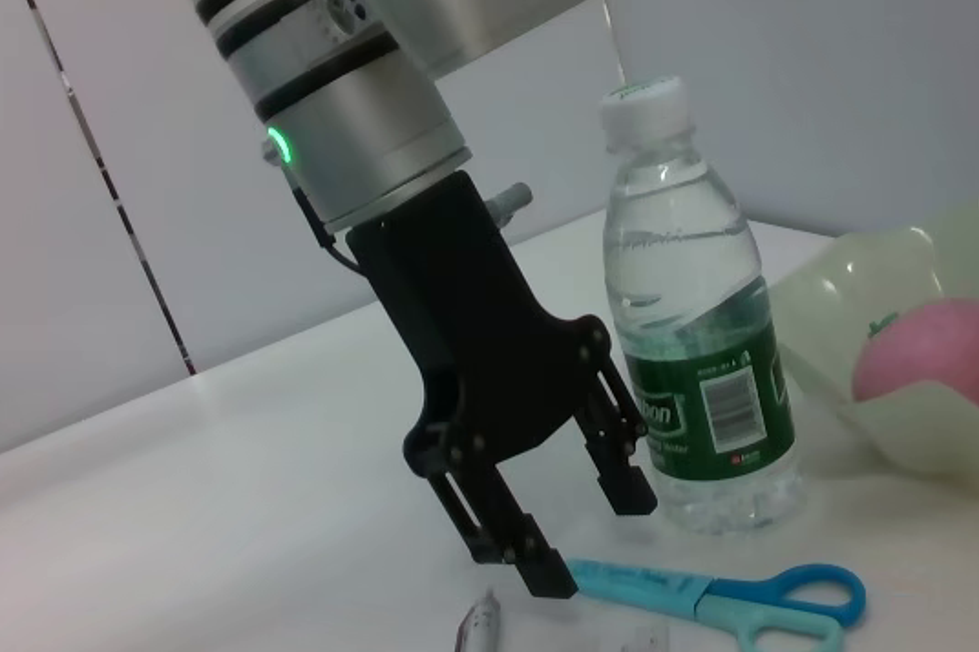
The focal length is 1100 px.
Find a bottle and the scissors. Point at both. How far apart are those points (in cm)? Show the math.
Bottle: pixel (684, 269), depth ≈ 39.3 cm
Scissors: pixel (744, 609), depth ≈ 39.3 cm
Gap in the image plane ≈ 12.2 cm
Depth gap = 39.3 - 39.3 = 0.0 cm
Straight-line distance = sqrt(gap in the image plane^2 + depth gap^2) = sqrt(12.2^2 + 0.0^2) = 12.2 cm
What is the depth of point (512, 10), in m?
0.28
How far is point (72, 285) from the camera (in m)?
0.78
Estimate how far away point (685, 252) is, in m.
0.39
